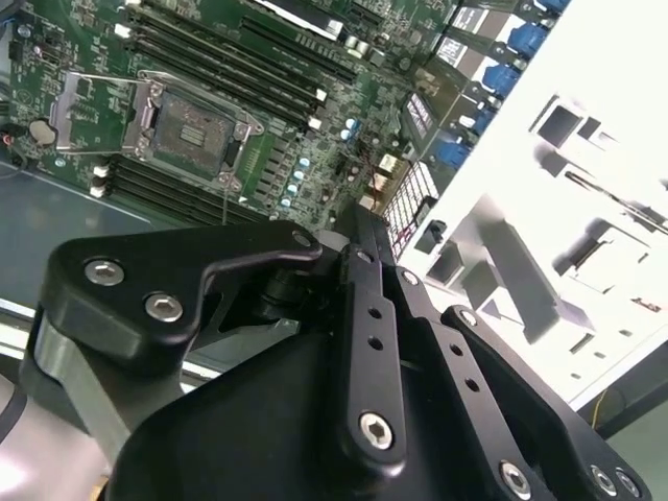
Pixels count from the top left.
Give me the depth of the socket at (193, 129).
About 13.1 in
Please determine whether pixel (402, 239) is closer to the camera than pixel (605, 248). Answer yes or no.
Yes
How far away does pixel (138, 174) sit from the point where this was shot?
About 14.0 in
